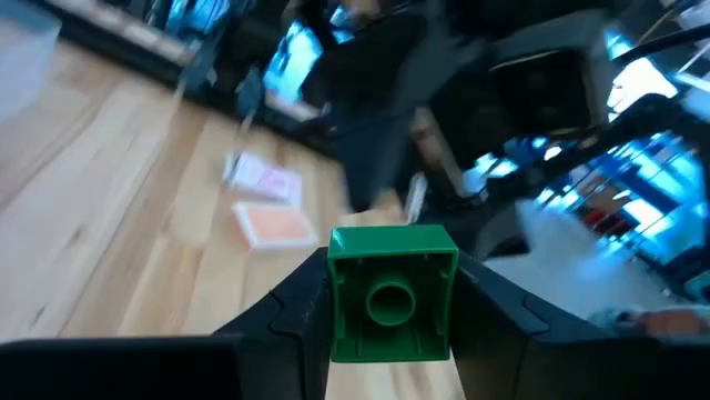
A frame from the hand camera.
**Question:** How far away from the viewer does the surface at <501, 271> sit?
A. 2.794 m B. 4.887 m C. 8.548 m D. 14.951 m
**Answer:** A

**Question:** From the camera's viewpoint, is the green block at <391, 295> closer in than the surface at <641, 159>?
A. Yes B. No
**Answer:** A

**Question:** Where along the depth axis is the surface at <375, 370>, counting from the camera?
A. 0.183 m B. 0.090 m C. 0.370 m
**Answer:** C

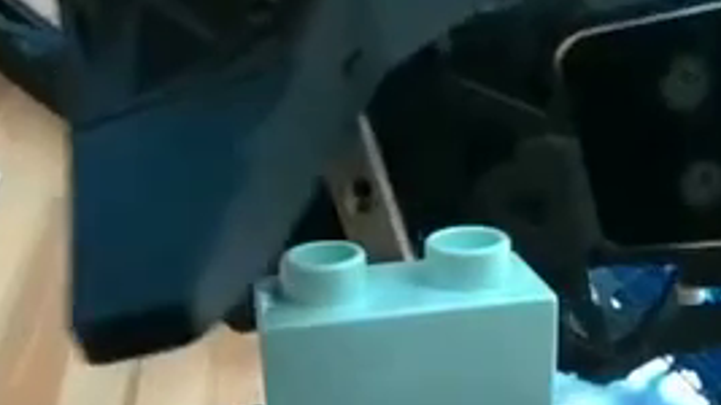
**Question:** How far away from the viewer does the surface at <617, 163> sit?
A. 0.069 m B. 0.104 m C. 0.158 m
**Answer:** C

**Question:** Where along the depth axis is the surface at <139, 112>, counting from the camera?
A. 0.484 m B. 0.285 m C. 0.099 m D. 0.168 m
**Answer:** C

